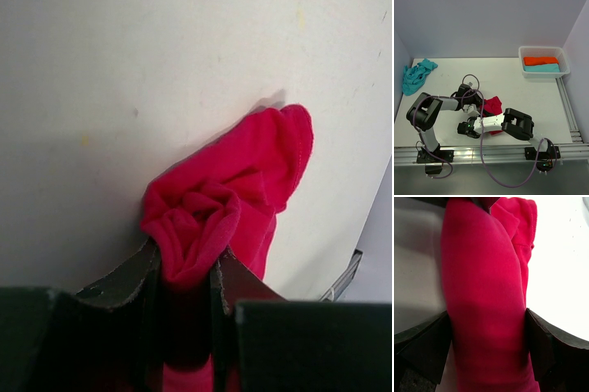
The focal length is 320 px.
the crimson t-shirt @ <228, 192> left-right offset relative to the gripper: Right by 0.7 inches
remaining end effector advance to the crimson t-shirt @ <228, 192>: 0.6 inches
